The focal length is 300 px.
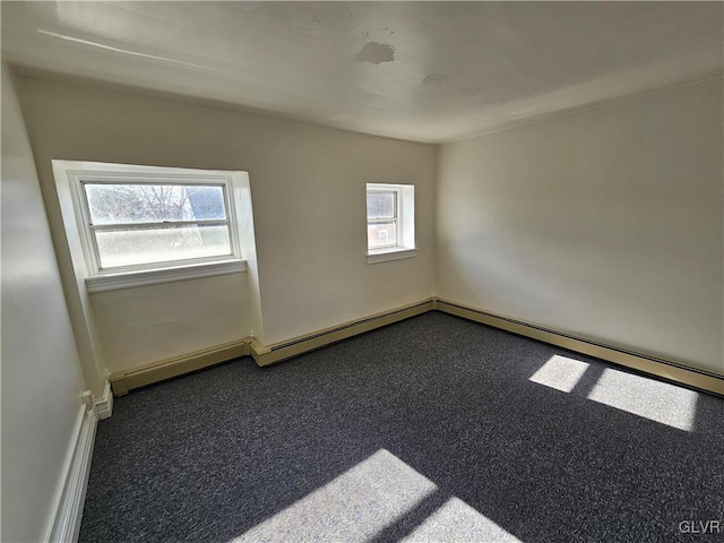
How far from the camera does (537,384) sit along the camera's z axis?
91.7 inches

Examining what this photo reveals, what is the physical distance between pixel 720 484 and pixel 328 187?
10.2 ft

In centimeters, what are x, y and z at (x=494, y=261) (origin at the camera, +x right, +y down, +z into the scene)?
(147, -11, 335)

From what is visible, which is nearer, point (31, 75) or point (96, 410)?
point (31, 75)

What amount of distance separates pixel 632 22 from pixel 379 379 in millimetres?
2482

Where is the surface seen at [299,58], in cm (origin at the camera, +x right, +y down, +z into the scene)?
(-31, -107, 152)

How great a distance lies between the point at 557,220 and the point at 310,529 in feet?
9.75

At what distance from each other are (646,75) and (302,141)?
2406mm

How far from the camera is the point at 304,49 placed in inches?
56.4

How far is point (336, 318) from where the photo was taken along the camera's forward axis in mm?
3195

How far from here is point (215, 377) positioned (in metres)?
2.54

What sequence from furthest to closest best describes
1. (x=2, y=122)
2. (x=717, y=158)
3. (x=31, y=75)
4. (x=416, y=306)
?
(x=416, y=306), (x=717, y=158), (x=31, y=75), (x=2, y=122)

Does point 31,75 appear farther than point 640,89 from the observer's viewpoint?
No

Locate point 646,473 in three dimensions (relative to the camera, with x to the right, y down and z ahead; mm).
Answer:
(1442, 1024, 1533)

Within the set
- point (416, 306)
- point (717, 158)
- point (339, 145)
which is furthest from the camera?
point (416, 306)

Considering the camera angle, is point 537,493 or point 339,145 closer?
point 537,493

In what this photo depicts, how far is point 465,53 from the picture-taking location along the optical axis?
1501 millimetres

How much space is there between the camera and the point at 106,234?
2.30 metres

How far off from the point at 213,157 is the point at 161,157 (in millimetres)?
333

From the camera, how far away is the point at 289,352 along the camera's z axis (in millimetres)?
2826

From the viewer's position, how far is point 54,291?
168 centimetres

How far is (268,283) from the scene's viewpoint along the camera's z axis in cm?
269

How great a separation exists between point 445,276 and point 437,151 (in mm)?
1563
